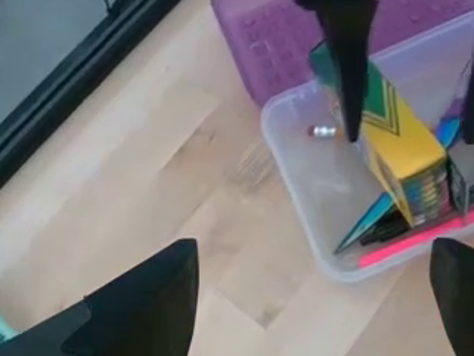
If the goal is to move the gripper away from the yellow-green crayon box near (399, 146), is the correct sideways direction left or right? Answer: left
Is 0.26 meters of forward travel too little to carry the fingertips to the point where they line up with the yellow-green crayon box near (399, 146)? True or false? Answer: false
